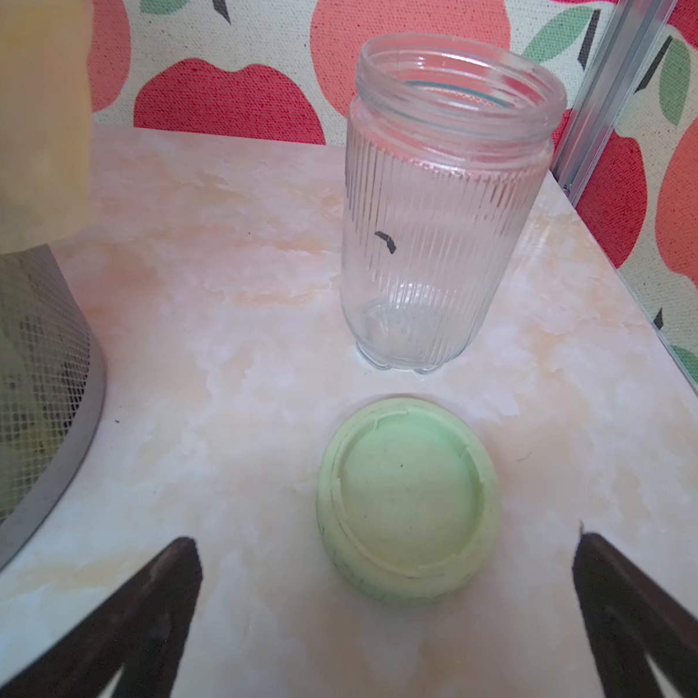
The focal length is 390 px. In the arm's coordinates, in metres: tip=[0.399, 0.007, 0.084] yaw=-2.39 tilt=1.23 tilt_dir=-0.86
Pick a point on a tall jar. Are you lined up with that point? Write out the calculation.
Tall jar: pixel (423, 185)
Spot straight below the gripper: (357, 623)
Error right in the picture ≈ 0.007 m
Error up in the picture ≈ 0.101 m
Picture right, in the arm's axes = (cos(yaw), sin(yaw)) = (cos(-2.39), sin(-2.39)) = (-0.731, -0.683)
Picture up, in the arm's axes = (-sin(yaw), cos(yaw)) = (0.683, -0.731)
Move = error right × picture right + error up × picture up = 0.007 × (-0.731, -0.683) + 0.101 × (0.683, -0.731) = (0.064, -0.079) m
Target = tip + move = (0.399, 0.007) + (0.064, -0.079) = (0.463, -0.072) m
Distance to move = √(0.064² + (-0.079)²) = 0.102 m
Lined up (within 0.02 m)? 0.102 ≥ 0.02, so no
